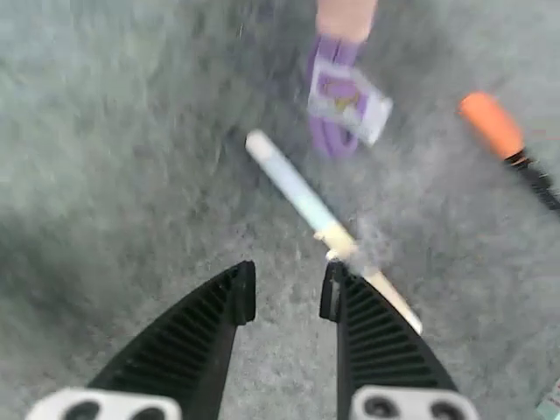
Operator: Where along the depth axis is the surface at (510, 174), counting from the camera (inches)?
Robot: 9 in
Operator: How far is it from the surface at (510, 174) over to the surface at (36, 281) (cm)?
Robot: 27 cm
